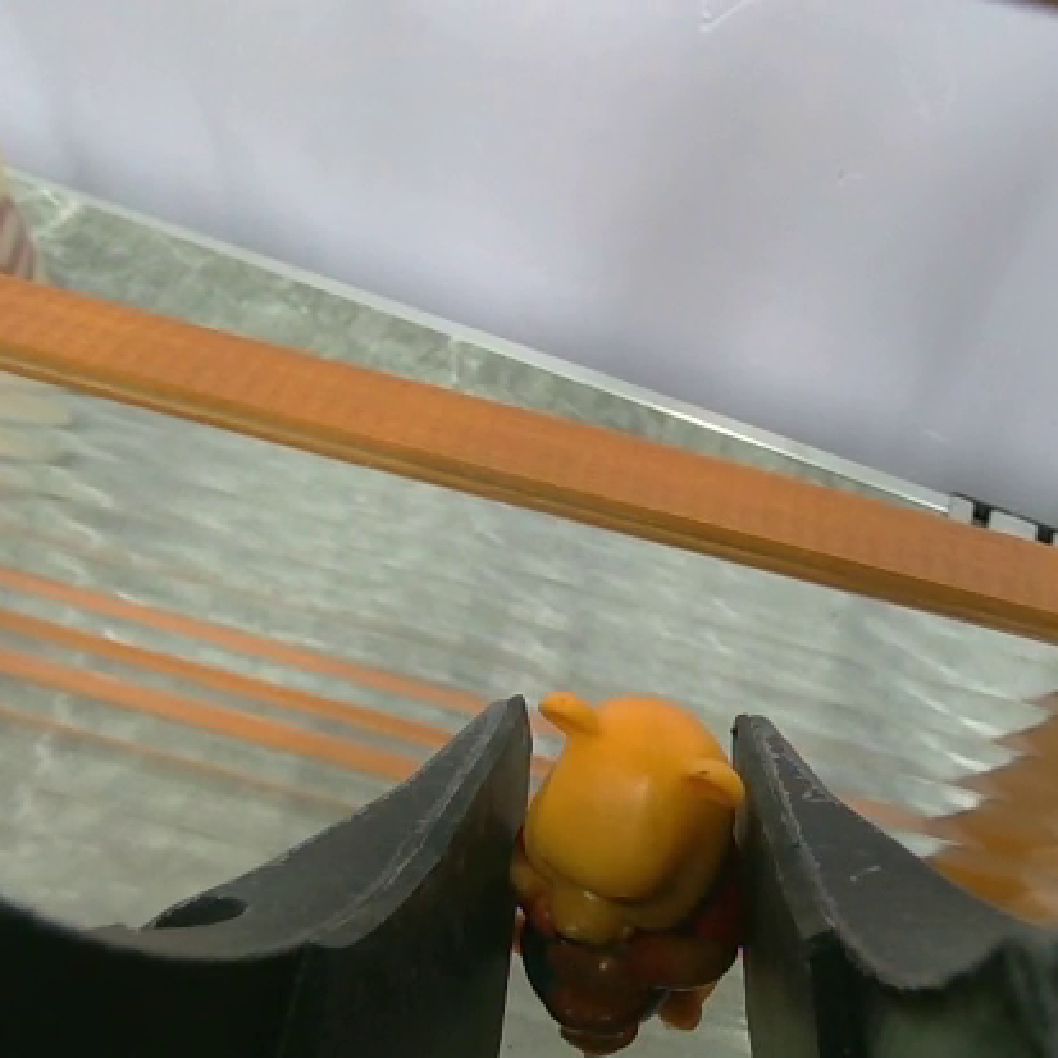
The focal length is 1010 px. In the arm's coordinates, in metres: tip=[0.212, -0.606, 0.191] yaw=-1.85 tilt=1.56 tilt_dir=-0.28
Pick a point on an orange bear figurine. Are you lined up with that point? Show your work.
Orange bear figurine: pixel (623, 872)
Where the gripper would land, going straight down: (567, 1049)
Offset right in the picture ≈ -0.003 m
Offset up in the picture ≈ -0.034 m, after correcting for the viewing angle (in raw pixels, the point is above the landing spot)
Picture right, in the arm's axes = (cos(yaw), sin(yaw)) = (cos(-1.85), sin(-1.85)) = (-0.276, -0.961)
Picture up, in the arm's axes = (-sin(yaw), cos(yaw)) = (0.961, -0.276)
Move = offset right * picture right + offset up * picture up = -0.003 * (-0.276, -0.961) + (-0.034) * (0.961, -0.276) = (-0.032, 0.012) m
Goal = tip + move = (0.212, -0.606) + (-0.032, 0.012) = (0.180, -0.594) m
Length of the move = sqrt((-0.032)^2 + 0.012^2) = 0.034 m
Lined up (within 0.02 m)? 0.034 >= 0.02, so no
